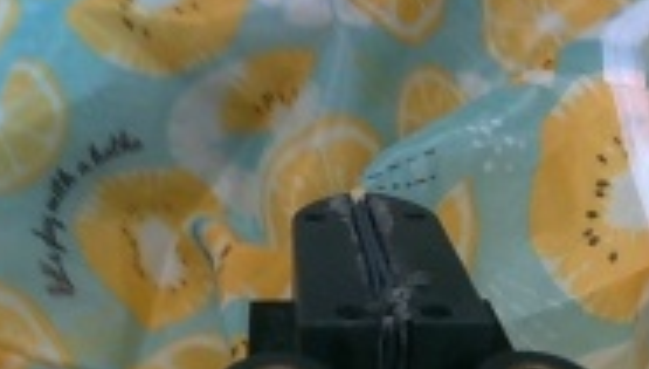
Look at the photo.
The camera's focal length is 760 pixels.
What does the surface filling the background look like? It is a wrinkled, shiny light-blue material printed with yellow-orange fruit slices.
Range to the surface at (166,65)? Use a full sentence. The z-distance from the camera to the surface at (166,65) is 7.9 inches.
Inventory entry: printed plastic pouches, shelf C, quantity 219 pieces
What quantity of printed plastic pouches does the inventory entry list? 219 pieces
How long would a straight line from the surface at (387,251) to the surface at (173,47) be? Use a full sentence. The 3D distance between the surface at (387,251) and the surface at (173,47) comes to 4.9 inches.
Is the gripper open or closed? The gripper looks closed, with its two dark jaws pressed together.
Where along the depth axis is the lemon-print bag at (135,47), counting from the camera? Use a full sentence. The distance from the camera to the lemon-print bag at (135,47) is 7.8 inches.
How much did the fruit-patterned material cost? Can't tell from the photo.
